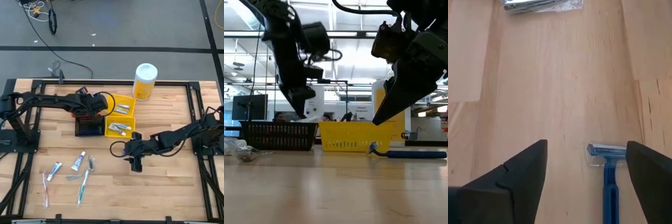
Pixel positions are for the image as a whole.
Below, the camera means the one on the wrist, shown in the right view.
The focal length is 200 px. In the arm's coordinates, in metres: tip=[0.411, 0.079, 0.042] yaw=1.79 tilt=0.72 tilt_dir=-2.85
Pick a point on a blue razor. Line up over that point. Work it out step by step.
Blue razor: at (608, 171)
Going straight down, the gripper lands at: (589, 160)
Error right in the image ≈ 0.015 m
Error up in the image ≈ -0.008 m
Image right, in the arm's axes = (cos(yaw), sin(yaw)) = (cos(1.79), sin(1.79)) = (-0.217, 0.976)
Image up, in the arm's axes = (-sin(yaw), cos(yaw)) = (-0.976, -0.217)
Move = error right × image right + error up × image up = 0.015 × (-0.217, 0.976) + (-0.008) × (-0.976, -0.217) = (0.005, 0.016) m
New position = tip + move = (0.411, 0.079) + (0.005, 0.016) = (0.416, 0.095) m
Length of the move = √(0.005² + 0.016²) = 0.017 m
Lined up before moving (within 0.02 m)? 0.017 < 0.02, so yes
